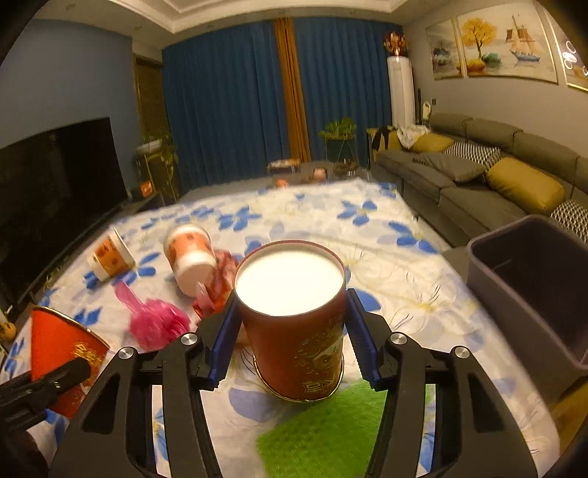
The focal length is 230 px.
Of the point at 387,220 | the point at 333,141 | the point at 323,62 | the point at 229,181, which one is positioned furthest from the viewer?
the point at 229,181

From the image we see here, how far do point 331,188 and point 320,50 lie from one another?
10.019ft

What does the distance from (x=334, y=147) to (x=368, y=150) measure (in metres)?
1.678

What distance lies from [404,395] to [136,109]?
302.9 cm

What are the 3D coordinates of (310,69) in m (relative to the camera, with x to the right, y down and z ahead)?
(0.241, -2.323, 2.437)

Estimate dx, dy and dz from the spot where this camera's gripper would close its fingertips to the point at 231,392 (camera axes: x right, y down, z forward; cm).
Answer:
(-5.2, 8.8, 2.3)

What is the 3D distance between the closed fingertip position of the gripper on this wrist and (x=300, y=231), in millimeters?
248

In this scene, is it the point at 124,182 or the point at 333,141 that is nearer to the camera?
the point at 333,141

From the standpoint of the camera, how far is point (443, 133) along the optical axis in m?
1.943

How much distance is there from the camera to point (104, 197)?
4.450 feet

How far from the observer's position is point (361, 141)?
2.934 m

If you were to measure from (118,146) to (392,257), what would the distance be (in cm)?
246.6

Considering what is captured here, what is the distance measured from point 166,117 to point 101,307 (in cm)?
340.0

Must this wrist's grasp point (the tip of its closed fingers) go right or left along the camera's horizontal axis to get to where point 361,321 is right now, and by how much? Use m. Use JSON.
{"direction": "right", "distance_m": 0.027}

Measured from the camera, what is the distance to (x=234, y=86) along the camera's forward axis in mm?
2521

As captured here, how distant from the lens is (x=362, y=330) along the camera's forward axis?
0.267 feet

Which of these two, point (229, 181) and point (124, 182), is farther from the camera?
point (229, 181)

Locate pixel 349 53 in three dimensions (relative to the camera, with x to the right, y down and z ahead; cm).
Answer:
(79.6, -260.3, 229.6)

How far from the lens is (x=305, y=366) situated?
3.84 inches

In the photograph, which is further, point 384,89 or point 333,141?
point 384,89

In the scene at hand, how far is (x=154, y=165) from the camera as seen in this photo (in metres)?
1.927

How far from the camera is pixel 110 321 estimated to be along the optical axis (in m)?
0.220

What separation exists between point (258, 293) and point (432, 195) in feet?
5.286

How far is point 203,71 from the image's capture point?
7.718 ft

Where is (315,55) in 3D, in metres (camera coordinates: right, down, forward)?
(0.313, -2.522, 2.330)

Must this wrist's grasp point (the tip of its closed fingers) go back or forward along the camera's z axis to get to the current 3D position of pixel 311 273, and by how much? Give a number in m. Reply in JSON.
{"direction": "back", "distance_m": 0.026}

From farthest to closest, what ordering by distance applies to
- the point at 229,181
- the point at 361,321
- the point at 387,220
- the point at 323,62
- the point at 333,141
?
the point at 229,181 → the point at 323,62 → the point at 333,141 → the point at 387,220 → the point at 361,321
